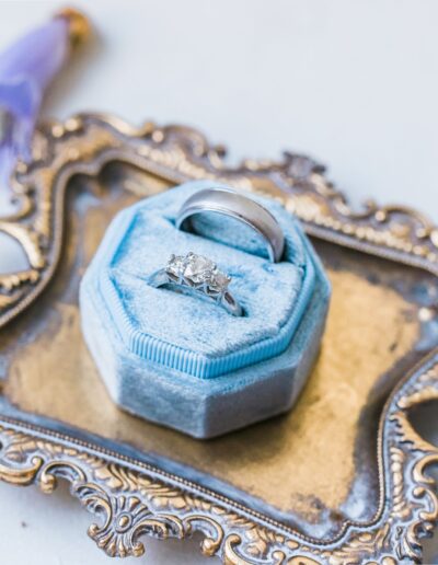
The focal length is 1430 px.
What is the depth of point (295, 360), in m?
0.296
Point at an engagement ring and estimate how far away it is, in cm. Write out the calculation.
Position in the image: (197, 279)
Opposite edges: (165, 266), (241, 308)
Span in pixels = √((241 − 165)² + (308 − 266)²) = 87 px
True span ≈ 1.7 cm
Depth = focal length × true span ÷ span in pixels = 1430 × 1.7 ÷ 87 = 27.9 cm
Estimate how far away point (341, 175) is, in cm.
38.1
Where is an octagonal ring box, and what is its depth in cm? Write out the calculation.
Position in the image: (194, 330)
Opposite edges: (82, 281), (314, 354)
Span in pixels = √((314 − 82)² + (354 − 281)²) = 243 px
True span ≈ 5.0 cm
Depth = focal length × true span ÷ span in pixels = 1430 × 5.0 ÷ 243 = 29.4 cm
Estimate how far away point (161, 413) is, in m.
0.303
